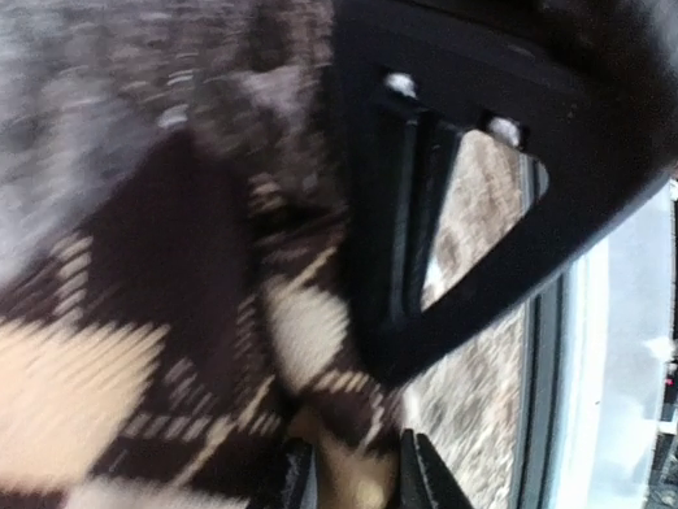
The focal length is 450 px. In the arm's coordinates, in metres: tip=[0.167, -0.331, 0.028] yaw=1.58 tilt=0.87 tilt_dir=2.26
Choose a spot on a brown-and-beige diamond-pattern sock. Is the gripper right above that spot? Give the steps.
Brown-and-beige diamond-pattern sock: at (99, 359)
Going straight down, the gripper lands at: (343, 447)
Gap right in the image ≈ -0.052 m
Gap up in the image ≈ 0.026 m
Image right, in the arm's axes = (cos(yaw), sin(yaw)) = (cos(1.58), sin(1.58)) = (-0.009, 1.000)
Image up, in the arm's axes = (-sin(yaw), cos(yaw)) = (-1.000, -0.009)
Move = gap right · image right + gap up · image up = -0.052 · (-0.009, 1.000) + 0.026 · (-1.000, -0.009) = (-0.026, -0.052) m
Goal = tip + move = (0.167, -0.331) + (-0.026, -0.052) = (0.141, -0.383) m
Distance to move = √((-0.026)² + (-0.052)²) = 0.058 m
Lined up (within 0.02 m)? 0.058 ≥ 0.02, so no
